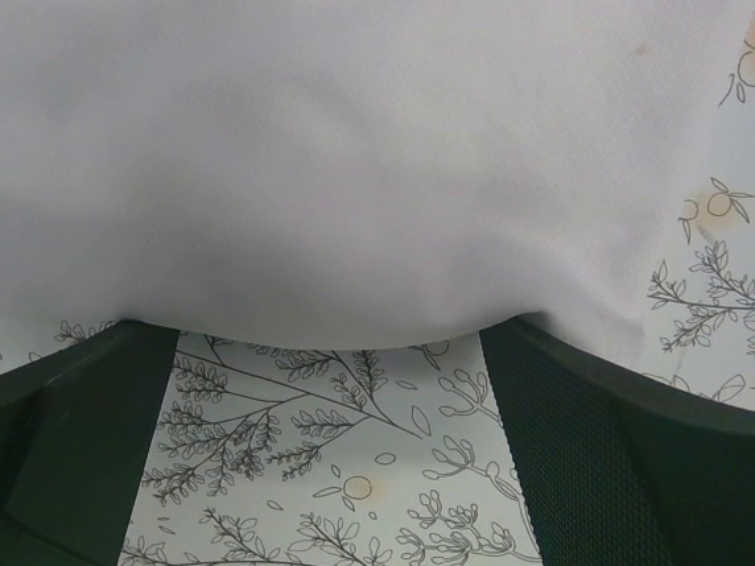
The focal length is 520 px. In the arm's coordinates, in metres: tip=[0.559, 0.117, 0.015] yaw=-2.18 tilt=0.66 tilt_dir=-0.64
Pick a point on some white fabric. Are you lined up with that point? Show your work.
White fabric: at (354, 140)
Where the gripper would land, going straight down: (325, 316)
Gap right in the picture ≈ 0.006 m
Gap up in the picture ≈ 0.049 m
Picture right, in the arm's axes = (cos(yaw), sin(yaw)) = (cos(-2.18), sin(-2.18)) = (-0.572, -0.820)
Picture up, in the arm's axes = (-sin(yaw), cos(yaw)) = (0.820, -0.572)
Move = gap right × picture right + gap up × picture up = 0.006 × (-0.572, -0.820) + 0.049 × (0.820, -0.572) = (0.037, -0.033) m
New position = tip + move = (0.559, 0.117) + (0.037, -0.033) = (0.596, 0.084) m
Length of the move = √(0.037² + (-0.033)²) = 0.050 m
Lined up (within 0.02 m)? 0.050 ≥ 0.02, so no
